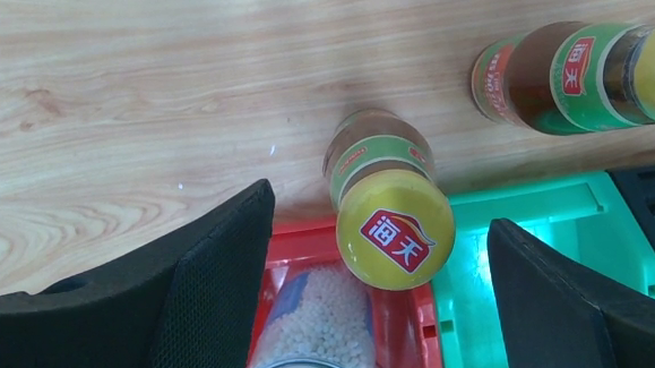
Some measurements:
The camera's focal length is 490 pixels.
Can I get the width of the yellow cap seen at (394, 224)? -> 3 cm
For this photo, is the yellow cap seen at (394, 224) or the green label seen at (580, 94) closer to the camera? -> The yellow cap
